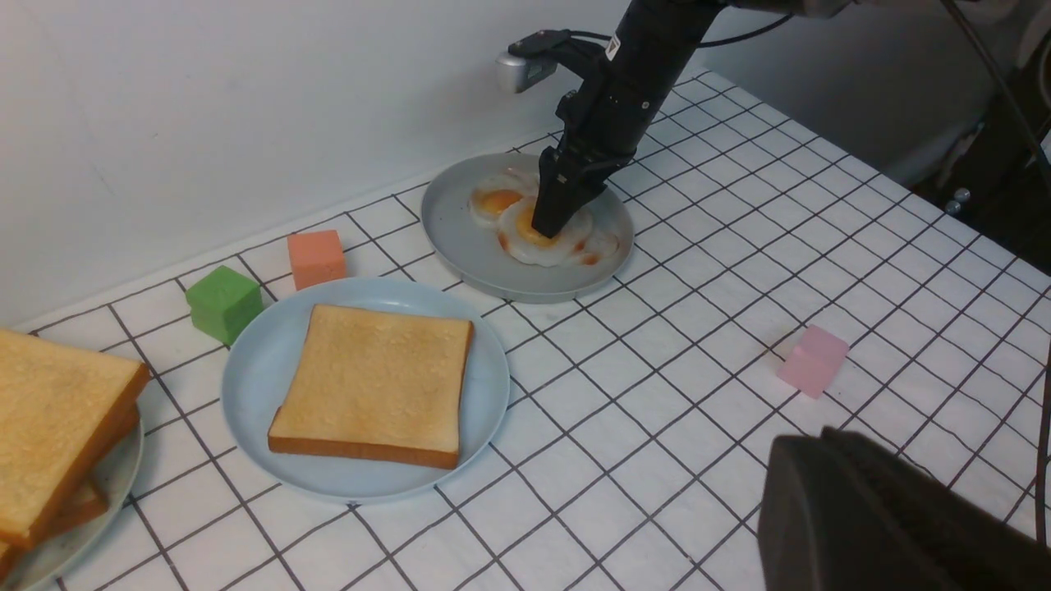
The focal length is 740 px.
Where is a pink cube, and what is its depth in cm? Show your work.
Pixel: (811, 366)
Edge pixels: (797, 388), (831, 334)
Size in the image = sqrt((831 - 797)^2 + (388 - 334)^2) = 64 px
True size: about 4.9 cm
Distance from the camera = focal length * true size / size in the image = 740 * 4.9 / 64 = 56.7 cm
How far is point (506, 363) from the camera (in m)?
0.530
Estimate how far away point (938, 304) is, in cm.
67.5
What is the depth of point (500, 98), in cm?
71.2
